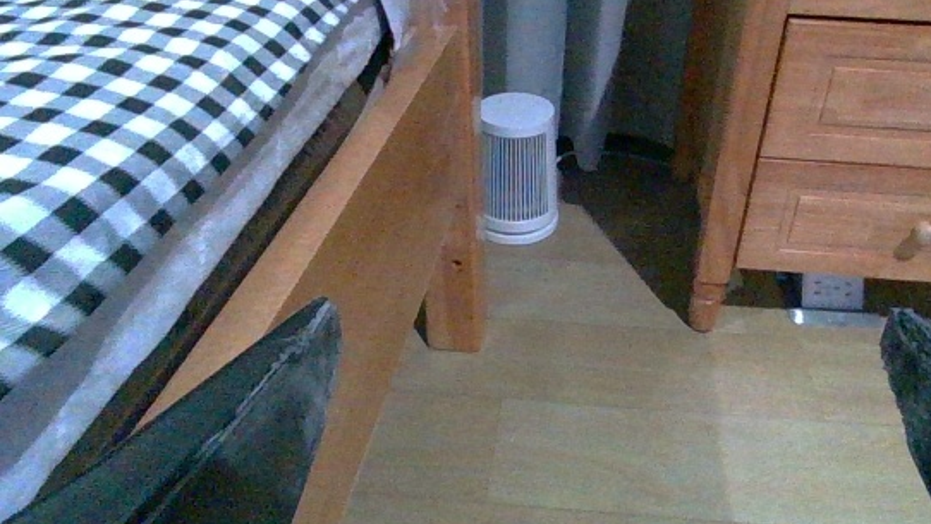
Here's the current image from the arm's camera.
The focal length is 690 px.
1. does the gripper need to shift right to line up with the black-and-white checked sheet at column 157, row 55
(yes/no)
no
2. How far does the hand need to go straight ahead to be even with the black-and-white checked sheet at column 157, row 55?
16.7 centimetres
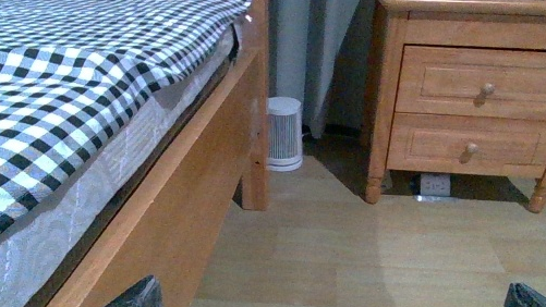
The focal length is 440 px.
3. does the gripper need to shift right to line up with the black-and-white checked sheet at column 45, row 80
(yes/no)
no
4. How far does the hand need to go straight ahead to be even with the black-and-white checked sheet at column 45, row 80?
28.2 centimetres
